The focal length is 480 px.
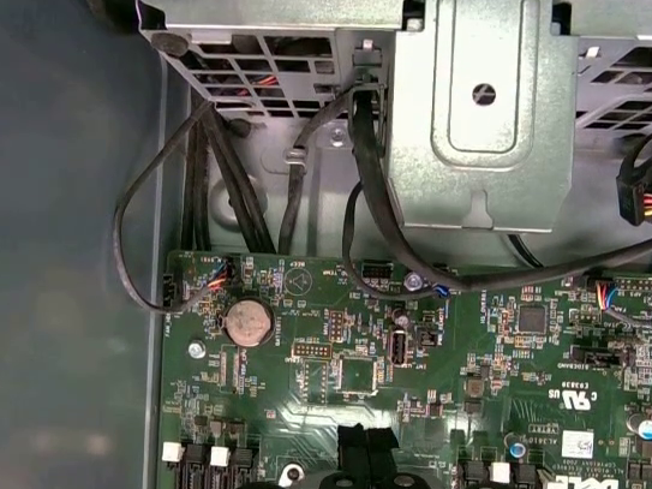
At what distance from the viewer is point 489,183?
0.408ft

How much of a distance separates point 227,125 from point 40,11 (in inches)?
3.96

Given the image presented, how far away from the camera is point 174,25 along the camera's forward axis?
0.446 ft

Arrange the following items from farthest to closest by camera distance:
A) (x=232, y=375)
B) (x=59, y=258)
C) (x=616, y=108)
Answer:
(x=232, y=375), (x=616, y=108), (x=59, y=258)

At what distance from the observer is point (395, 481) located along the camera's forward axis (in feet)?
0.354

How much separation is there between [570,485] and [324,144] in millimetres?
186

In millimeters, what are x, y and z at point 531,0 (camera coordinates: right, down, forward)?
(54, -64, 125)

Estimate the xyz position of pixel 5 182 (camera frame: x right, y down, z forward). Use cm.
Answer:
(-8.1, -1.6, 12.1)

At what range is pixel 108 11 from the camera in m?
0.153

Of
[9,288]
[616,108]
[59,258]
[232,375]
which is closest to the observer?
[9,288]

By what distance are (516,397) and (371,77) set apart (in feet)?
0.474

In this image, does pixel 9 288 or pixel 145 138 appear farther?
pixel 145 138

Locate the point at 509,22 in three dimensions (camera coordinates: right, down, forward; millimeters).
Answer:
(48, -59, 125)

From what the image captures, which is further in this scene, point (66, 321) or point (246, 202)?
point (246, 202)

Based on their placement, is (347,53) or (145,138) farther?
(145,138)

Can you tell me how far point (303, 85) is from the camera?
17.7 centimetres

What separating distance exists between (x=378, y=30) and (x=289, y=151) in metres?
0.097

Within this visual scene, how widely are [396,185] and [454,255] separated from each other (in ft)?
0.336

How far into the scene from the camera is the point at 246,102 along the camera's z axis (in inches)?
7.81

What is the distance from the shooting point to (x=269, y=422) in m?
0.208

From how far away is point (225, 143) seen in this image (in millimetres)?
218

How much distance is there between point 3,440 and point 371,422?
0.135 m

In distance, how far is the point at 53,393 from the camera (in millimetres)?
143
